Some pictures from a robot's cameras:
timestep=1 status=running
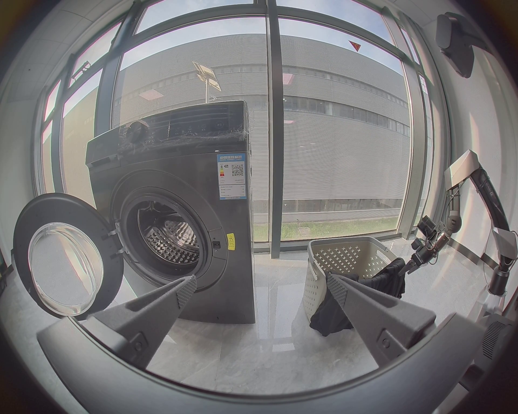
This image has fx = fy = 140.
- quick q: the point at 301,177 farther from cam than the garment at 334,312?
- Yes.
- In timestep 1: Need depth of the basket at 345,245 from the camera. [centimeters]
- About 61.5 cm.
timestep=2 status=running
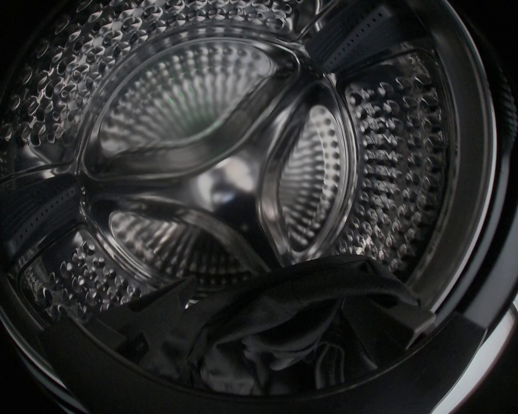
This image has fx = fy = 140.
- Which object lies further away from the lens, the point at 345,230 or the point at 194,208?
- The point at 345,230.
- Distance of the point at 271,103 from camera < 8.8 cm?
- No.
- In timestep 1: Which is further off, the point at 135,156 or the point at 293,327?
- The point at 293,327.
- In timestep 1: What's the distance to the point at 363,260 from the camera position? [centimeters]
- About 61.2 cm.
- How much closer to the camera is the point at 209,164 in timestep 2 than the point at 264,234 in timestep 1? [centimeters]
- 93.7 cm.
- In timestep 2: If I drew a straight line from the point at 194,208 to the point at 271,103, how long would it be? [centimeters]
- About 18.4 cm.
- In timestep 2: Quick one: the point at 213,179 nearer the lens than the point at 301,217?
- Yes.
